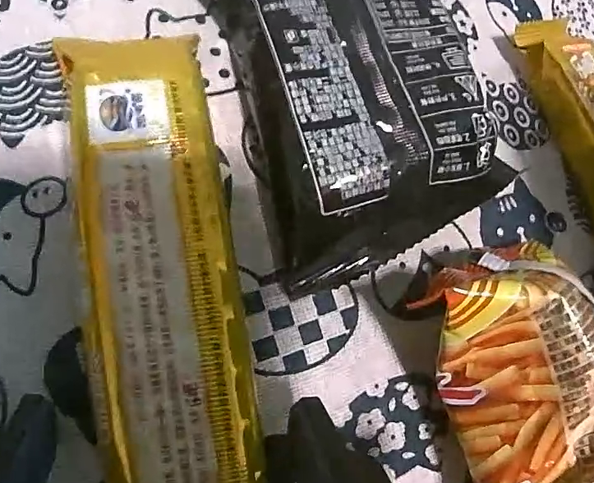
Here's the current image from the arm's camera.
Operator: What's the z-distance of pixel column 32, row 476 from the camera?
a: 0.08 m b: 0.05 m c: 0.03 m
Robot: a
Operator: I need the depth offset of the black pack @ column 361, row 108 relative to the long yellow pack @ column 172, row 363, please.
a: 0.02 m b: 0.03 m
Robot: b
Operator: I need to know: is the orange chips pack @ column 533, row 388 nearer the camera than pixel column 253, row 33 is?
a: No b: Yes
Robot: b
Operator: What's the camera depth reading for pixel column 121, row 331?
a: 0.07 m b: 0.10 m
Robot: b
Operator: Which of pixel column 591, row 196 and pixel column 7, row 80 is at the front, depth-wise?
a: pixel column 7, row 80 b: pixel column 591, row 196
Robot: a
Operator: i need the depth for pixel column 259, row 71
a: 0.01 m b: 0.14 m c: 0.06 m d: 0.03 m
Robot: b
